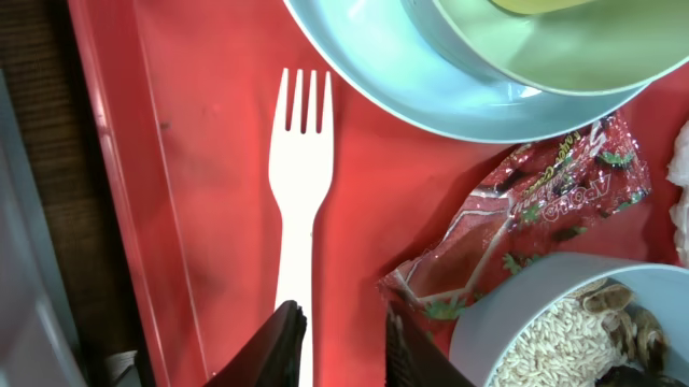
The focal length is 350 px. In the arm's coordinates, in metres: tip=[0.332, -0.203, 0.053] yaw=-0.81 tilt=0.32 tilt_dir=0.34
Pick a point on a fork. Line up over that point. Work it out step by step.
Fork: at (305, 194)
Going straight down, the gripper lands at: (324, 249)
Error right in the picture ≈ -0.008 m
Error up in the picture ≈ 0.025 m
Picture right, in the arm's axes = (cos(yaw), sin(yaw)) = (cos(-0.81), sin(-0.81)) = (0.689, -0.724)
Picture up, in the arm's axes = (-sin(yaw), cos(yaw)) = (0.724, 0.689)
Move = error right × picture right + error up × picture up = -0.008 × (0.689, -0.724) + 0.025 × (0.724, 0.689) = (0.013, 0.023) m
New position = tip + move = (0.332, -0.203) + (0.013, 0.023) = (0.345, -0.180) m
Distance to move = √(0.013² + 0.023²) = 0.026 m
Lined up before moving (within 0.02 m)? 0.026 ≥ 0.02, so no
